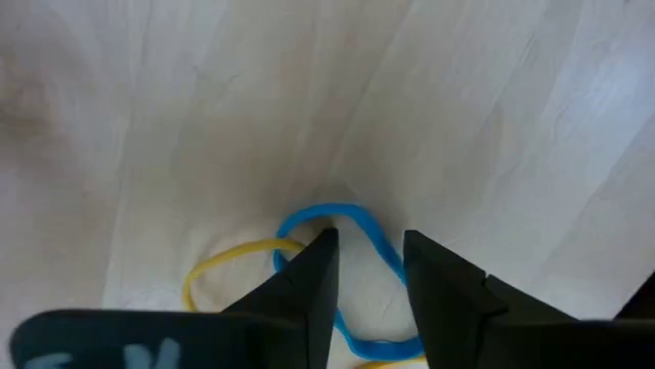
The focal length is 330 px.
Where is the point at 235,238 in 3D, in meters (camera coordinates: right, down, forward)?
(-0.026, 0.014, 0.092)

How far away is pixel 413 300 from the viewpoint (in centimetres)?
9.4

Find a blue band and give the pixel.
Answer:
(352, 221)

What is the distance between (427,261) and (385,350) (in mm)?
48

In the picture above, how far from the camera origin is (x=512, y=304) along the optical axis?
60 mm

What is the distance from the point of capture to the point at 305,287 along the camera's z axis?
0.067 metres

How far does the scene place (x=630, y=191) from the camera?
95 millimetres

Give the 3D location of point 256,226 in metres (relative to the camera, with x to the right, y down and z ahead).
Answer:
(-0.020, 0.010, 0.091)

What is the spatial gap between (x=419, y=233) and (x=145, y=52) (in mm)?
84

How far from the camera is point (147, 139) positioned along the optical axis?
80mm

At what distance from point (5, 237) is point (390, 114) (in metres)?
0.106

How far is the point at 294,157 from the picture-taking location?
0.085 m

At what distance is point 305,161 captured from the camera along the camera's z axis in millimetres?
85

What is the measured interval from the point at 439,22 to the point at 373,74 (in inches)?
0.73

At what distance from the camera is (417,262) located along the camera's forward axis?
90 millimetres

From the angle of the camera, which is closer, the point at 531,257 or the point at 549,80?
the point at 549,80

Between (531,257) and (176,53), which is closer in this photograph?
(176,53)
